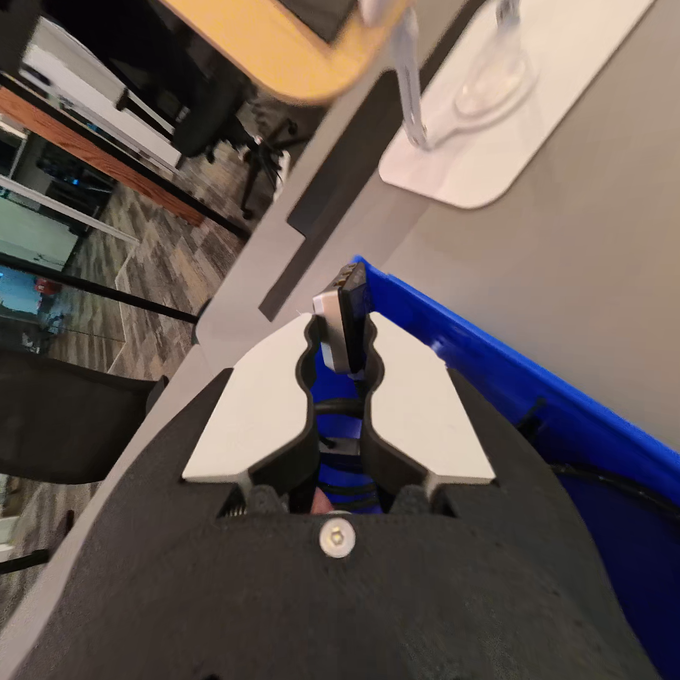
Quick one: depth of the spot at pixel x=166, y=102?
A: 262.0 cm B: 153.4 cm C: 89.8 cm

B

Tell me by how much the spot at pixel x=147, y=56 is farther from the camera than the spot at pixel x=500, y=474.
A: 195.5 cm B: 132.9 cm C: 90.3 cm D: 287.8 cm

B

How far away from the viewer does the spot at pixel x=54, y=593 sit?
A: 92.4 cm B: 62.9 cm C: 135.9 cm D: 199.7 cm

B

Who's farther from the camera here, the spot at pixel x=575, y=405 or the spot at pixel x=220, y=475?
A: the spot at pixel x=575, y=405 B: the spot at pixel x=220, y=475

A

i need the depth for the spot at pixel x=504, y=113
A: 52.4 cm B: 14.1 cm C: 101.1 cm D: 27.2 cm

D

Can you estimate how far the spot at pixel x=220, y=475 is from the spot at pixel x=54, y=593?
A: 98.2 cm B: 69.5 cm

A

